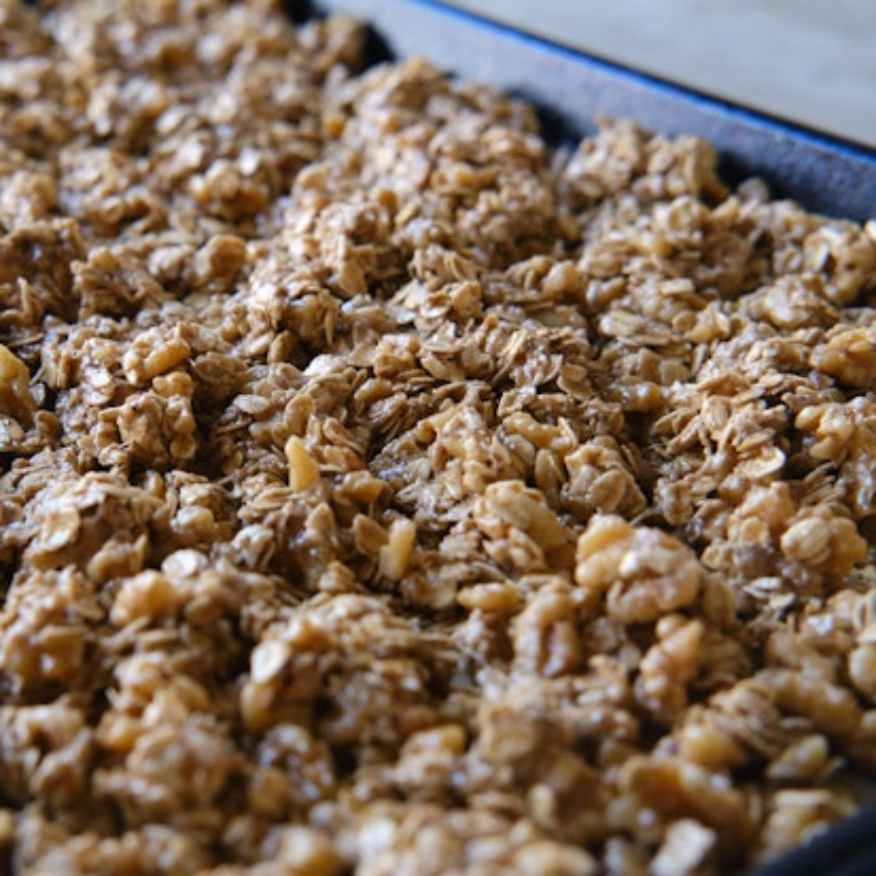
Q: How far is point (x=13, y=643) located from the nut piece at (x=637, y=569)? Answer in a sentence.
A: From point (x=13, y=643) to the nut piece at (x=637, y=569) it is 0.105 m.
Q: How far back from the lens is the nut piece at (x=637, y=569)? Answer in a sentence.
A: The nut piece at (x=637, y=569) has a depth from the camera of 0.361 m.
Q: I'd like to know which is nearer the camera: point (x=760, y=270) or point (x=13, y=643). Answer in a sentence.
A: Between point (x=760, y=270) and point (x=13, y=643), the one more in the foreground is point (x=13, y=643).
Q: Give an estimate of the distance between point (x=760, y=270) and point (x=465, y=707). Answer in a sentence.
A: The straight-line distance between point (x=760, y=270) and point (x=465, y=707) is 0.159 m.
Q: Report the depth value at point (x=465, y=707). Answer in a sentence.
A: From the viewpoint of this photo, point (x=465, y=707) is 0.351 m away.
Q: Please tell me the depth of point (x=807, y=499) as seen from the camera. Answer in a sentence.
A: From where the picture was taken, point (x=807, y=499) is about 0.388 m away.
